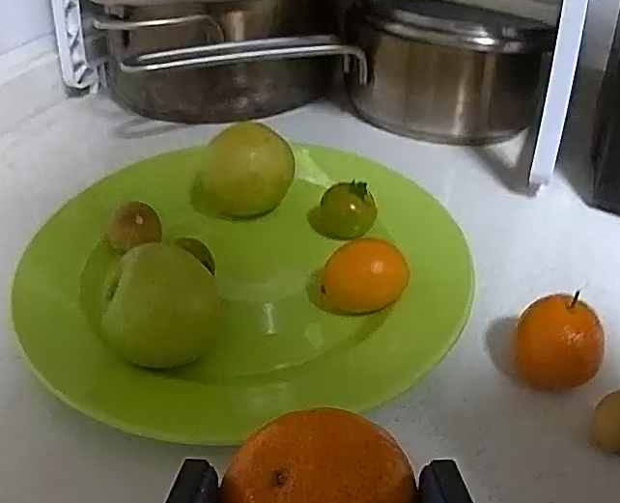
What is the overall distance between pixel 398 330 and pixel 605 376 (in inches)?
3.95

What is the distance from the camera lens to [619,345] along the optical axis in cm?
25.8

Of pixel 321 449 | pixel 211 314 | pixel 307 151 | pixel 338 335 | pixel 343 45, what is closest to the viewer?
pixel 321 449

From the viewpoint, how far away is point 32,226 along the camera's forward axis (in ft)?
1.10

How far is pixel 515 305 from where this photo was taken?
11.05 inches

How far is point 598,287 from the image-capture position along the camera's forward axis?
294mm

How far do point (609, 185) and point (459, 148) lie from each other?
0.11m

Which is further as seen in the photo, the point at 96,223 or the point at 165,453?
the point at 96,223

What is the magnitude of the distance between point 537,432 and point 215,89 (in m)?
0.32

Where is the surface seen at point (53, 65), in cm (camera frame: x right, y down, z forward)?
(-22.4, -16.9, 47.3)

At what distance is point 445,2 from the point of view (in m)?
0.38

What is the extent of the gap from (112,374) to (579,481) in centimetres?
18.8

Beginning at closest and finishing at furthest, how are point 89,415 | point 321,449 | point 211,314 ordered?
point 321,449 < point 89,415 < point 211,314

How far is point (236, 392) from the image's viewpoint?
0.22m

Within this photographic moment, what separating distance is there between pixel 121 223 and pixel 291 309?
96mm

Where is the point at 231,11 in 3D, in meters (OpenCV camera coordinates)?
(-0.054, -0.166, 0.383)

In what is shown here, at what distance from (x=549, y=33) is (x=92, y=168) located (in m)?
0.33

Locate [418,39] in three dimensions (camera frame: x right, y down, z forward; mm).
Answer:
(71, -142, 371)

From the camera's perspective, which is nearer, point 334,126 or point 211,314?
point 211,314

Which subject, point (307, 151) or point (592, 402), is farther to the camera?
point (307, 151)

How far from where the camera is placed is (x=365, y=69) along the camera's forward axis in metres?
0.41

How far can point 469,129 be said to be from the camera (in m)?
0.41

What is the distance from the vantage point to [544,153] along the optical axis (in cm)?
33.2
